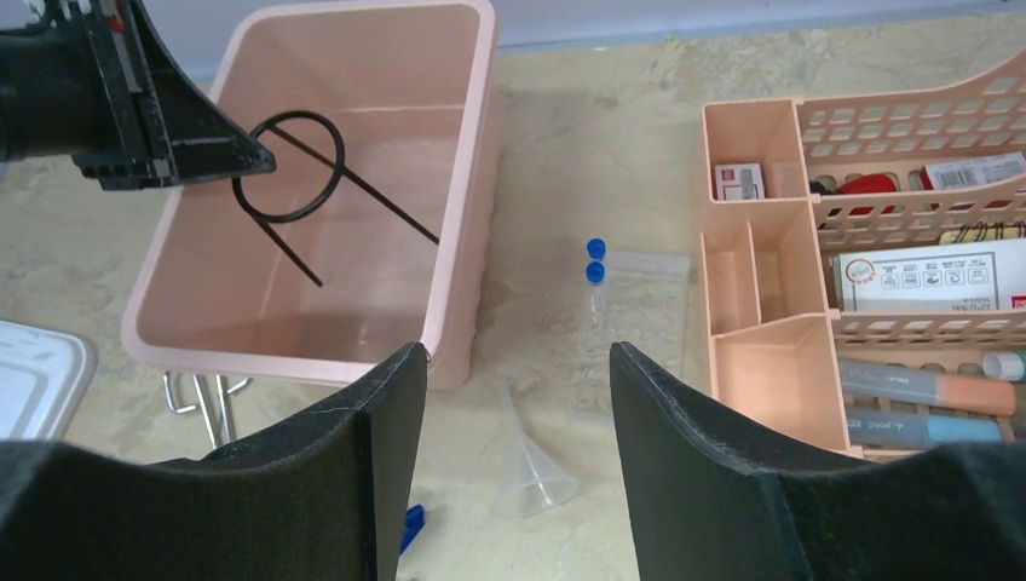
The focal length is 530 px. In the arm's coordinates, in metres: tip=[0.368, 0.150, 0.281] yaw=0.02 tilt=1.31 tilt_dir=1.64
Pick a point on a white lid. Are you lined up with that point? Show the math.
White lid: pixel (1002, 363)
Where the gripper would land if lowered straight down: (584, 461)
Offset right in the image ≈ 0.282 m
Offset up in the image ≈ 0.052 m
Image right, in the arm's axes = (cos(yaw), sin(yaw)) = (cos(0.02), sin(0.02)) = (1.000, 0.020)
Image up, in the arm's axes = (-sin(yaw), cos(yaw)) = (-0.020, 1.000)
Move = offset right × image right + offset up × image up = 0.282 × (1.000, 0.020) + 0.052 × (-0.020, 1.000) = (0.281, 0.058) m
New position = tip + move = (0.368, 0.150) + (0.281, 0.058) = (0.649, 0.208) m
Distance to move = √(0.281² + 0.058²) = 0.287 m
Lined up (within 0.02 m)? 0.287 ≥ 0.02, so no
